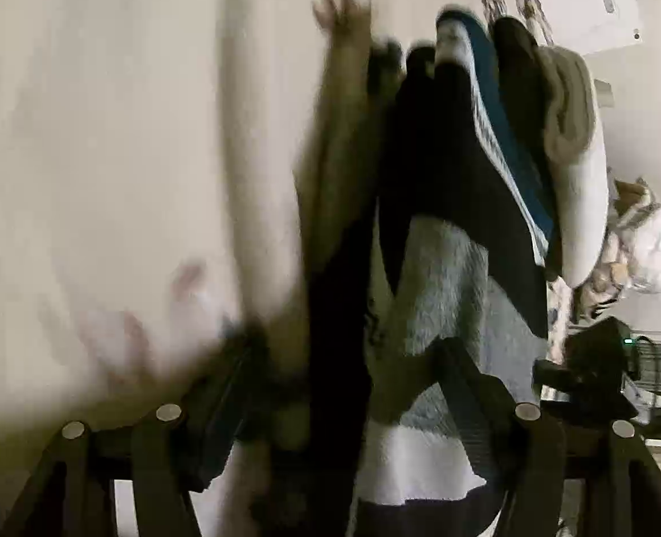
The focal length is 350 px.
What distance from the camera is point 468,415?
8.1cm

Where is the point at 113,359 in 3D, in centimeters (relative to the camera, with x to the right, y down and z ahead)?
(-5.3, 2.3, 7.1)

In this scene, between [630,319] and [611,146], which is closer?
[611,146]

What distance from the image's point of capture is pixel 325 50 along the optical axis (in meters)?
0.115

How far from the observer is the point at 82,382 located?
0.065 meters

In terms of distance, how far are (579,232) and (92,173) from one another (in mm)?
384

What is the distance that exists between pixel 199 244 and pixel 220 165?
0.021m

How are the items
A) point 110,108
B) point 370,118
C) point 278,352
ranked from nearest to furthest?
point 110,108
point 278,352
point 370,118

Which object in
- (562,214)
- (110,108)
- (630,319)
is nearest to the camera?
(110,108)

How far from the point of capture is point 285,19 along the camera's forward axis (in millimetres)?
98

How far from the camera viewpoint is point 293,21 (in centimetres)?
10.1

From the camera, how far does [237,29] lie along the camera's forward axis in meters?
0.082

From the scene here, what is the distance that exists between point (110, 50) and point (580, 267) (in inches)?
17.94

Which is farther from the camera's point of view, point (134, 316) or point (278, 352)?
point (278, 352)

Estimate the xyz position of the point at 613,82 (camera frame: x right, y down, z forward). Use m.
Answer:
(1.470, -0.943, 1.159)

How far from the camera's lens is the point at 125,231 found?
71mm

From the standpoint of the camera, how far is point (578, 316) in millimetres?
1685

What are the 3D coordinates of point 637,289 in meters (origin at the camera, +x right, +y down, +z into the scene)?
(1.847, 0.163, 1.495)

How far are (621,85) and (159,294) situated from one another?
2113mm

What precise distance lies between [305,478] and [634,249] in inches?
80.98

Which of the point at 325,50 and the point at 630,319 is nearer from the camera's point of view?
the point at 325,50

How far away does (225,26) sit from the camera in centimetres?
7.9

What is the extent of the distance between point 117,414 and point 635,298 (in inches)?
122.04
